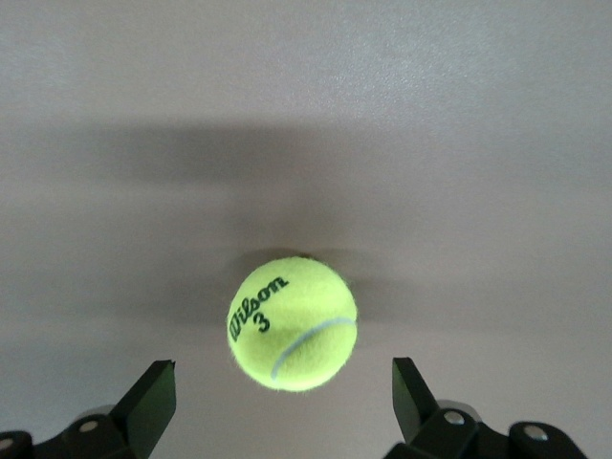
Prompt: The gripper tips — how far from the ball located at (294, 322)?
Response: 1.9 cm.

